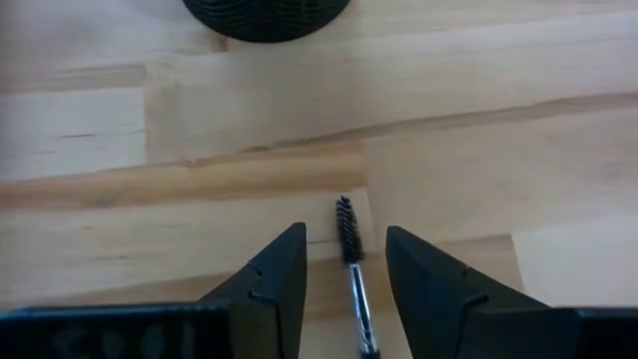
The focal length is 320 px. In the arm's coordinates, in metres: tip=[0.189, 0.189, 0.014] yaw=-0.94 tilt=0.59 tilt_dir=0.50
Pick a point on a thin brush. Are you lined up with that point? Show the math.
Thin brush: pixel (353, 255)
Where the gripper would land: (350, 239)
Offset right in the image ≈ 0.001 m
Offset up in the image ≈ -0.006 m
Image right, in the arm's axes = (cos(yaw), sin(yaw)) = (cos(-0.94), sin(-0.94)) = (0.590, -0.808)
Image up, in the arm's axes = (-sin(yaw), cos(yaw)) = (0.808, 0.590)
Move = offset right · image right + offset up · image up = 0.001 · (0.590, -0.808) + (-0.006) · (0.808, 0.590) = (-0.004, -0.004) m
New position = tip + move = (0.189, 0.189) + (-0.004, -0.004) = (0.185, 0.185) m
Length of the move = √((-0.004)² + (-0.004)²) = 0.006 m
Lined up (within 0.02 m)? 0.006 < 0.02, so yes
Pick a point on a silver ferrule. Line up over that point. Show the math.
Silver ferrule: pixel (362, 309)
Where the gripper would land: (350, 239)
Offset right in the image ≈ 0.004 m
Offset up in the image ≈ -0.023 m
Image right, in the arm's axes = (cos(yaw), sin(yaw)) = (cos(-0.94), sin(-0.94)) = (0.590, -0.808)
Image up, in the arm's axes = (-sin(yaw), cos(yaw)) = (0.808, 0.590)
Move = offset right · image right + offset up · image up = 0.004 · (0.590, -0.808) + (-0.023) · (0.808, 0.590) = (-0.016, -0.017) m
New position = tip + move = (0.189, 0.189) + (-0.016, -0.017) = (0.173, 0.172) m
Length of the move = √((-0.016)² + (-0.017)²) = 0.023 m
Lined up already (within 0.02 m)? 0.023 ≥ 0.02, so no
